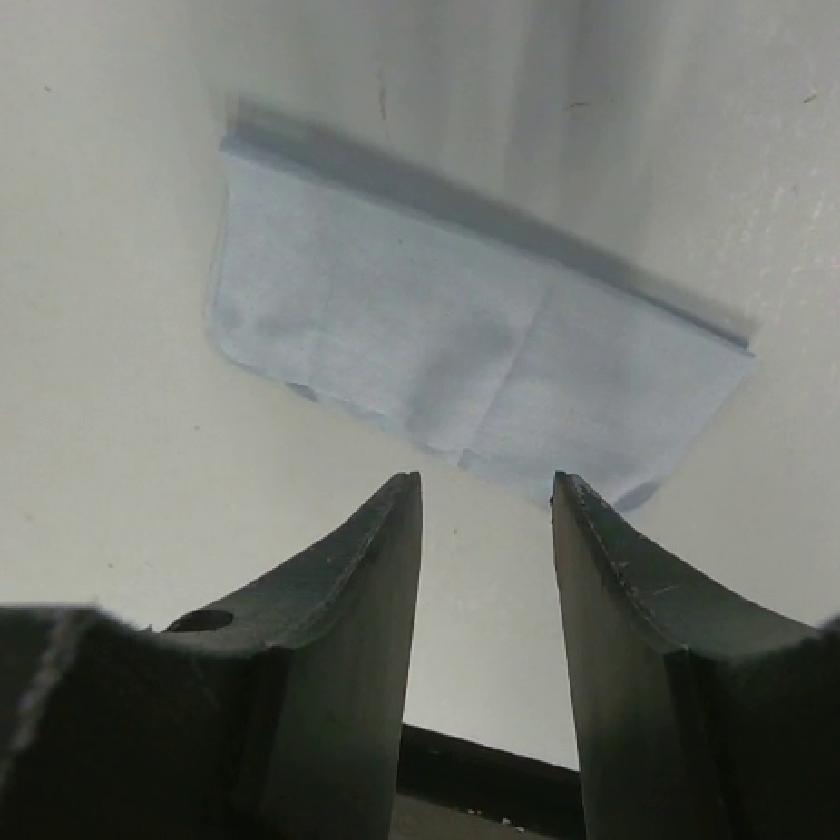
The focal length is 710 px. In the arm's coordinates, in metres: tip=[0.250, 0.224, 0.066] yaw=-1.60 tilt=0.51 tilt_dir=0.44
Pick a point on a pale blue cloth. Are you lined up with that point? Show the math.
Pale blue cloth: at (465, 341)
Where the gripper would land: (531, 395)
Error right in the image ≈ -0.017 m
Error up in the image ≈ 0.014 m
Image right, in the arm's axes = (cos(yaw), sin(yaw)) = (cos(-1.60), sin(-1.60)) = (-0.029, -1.000)
Image up, in the arm's axes = (-sin(yaw), cos(yaw)) = (1.000, -0.029)
Move = error right · image right + error up · image up = -0.017 · (-0.029, -1.000) + 0.014 · (1.000, -0.029) = (0.014, 0.017) m
New position = tip + move = (0.250, 0.224) + (0.014, 0.017) = (0.264, 0.241) m
Distance to move = √(0.014² + 0.017²) = 0.022 m
Lined up (within 0.02 m)? 0.022 ≥ 0.02, so no
